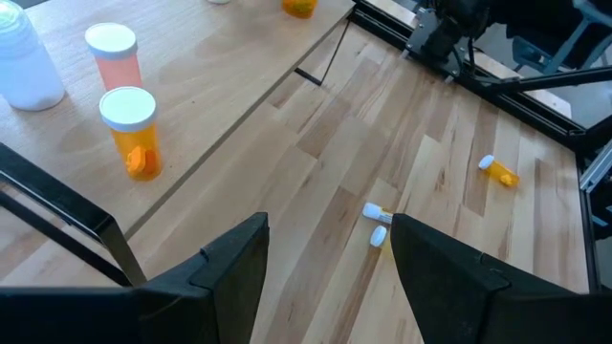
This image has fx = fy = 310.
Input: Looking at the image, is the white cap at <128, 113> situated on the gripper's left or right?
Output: left
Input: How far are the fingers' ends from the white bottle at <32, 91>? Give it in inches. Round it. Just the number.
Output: 9
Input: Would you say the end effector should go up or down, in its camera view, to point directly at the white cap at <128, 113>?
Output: up
